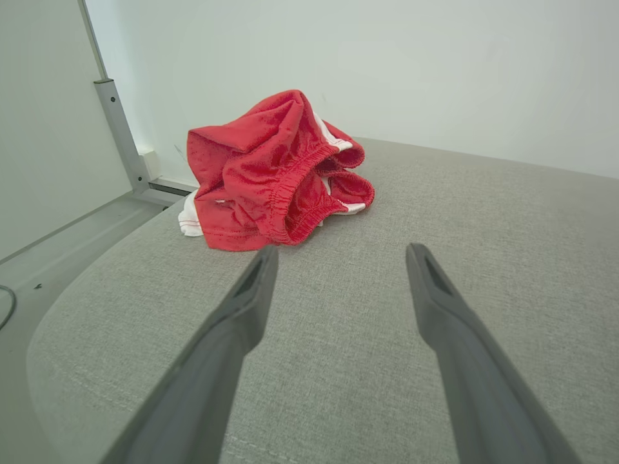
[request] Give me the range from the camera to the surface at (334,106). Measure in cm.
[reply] 69.6 cm, roughly.
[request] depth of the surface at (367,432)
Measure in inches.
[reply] Estimated at 6.7 in.
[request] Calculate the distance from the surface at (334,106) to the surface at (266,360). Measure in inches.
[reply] I'd say 24.2 in.
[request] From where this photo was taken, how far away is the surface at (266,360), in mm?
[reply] Its depth is about 209 mm.
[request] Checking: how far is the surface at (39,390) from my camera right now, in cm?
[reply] Roughly 23.4 cm from the viewpoint.
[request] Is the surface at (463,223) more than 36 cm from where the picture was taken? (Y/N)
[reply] N.
